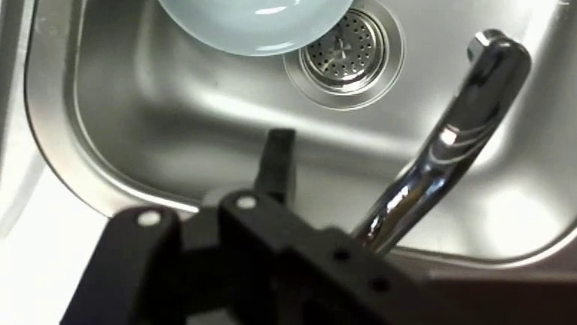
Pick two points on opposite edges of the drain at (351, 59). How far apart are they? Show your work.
Actual span ~ 11.6 cm
Endpoints: (307, 96), (397, 23)
Apparent span = sqrt((397 - 307)**2 + (96 - 23)**2) = 116 px
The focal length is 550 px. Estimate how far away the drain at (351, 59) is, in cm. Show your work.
Distance = focal length * actual span / apparent span = 550 * 11.6 / 116 = 55.0 cm
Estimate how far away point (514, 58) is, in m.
0.26
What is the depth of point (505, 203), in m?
0.55
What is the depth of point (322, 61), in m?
0.55
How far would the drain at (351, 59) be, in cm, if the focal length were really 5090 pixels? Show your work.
Distance = focal length * actual span / apparent span = 5090 * 11.6 / 116 = 509.0 cm
